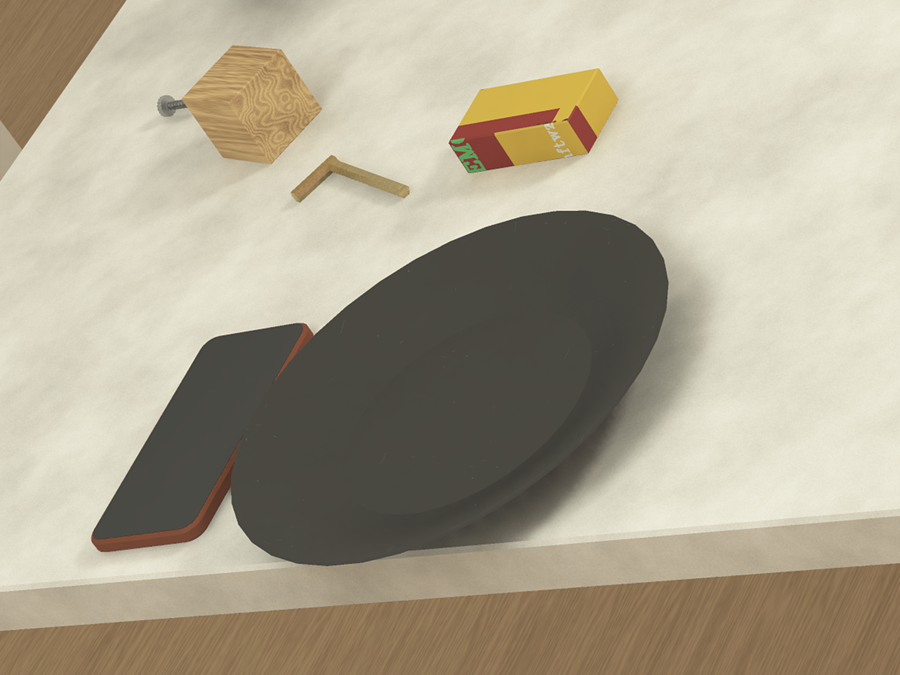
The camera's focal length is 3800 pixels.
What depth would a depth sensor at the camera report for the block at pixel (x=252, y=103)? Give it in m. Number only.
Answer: 1.99
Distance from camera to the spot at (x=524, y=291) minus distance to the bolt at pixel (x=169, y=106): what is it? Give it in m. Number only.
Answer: -0.34
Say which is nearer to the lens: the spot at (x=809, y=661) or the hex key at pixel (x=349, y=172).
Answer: hex key at pixel (x=349, y=172)
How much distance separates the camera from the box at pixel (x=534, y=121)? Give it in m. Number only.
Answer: 1.84
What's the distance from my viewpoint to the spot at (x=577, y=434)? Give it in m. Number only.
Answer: 1.63
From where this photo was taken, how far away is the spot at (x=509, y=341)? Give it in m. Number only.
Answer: 1.74
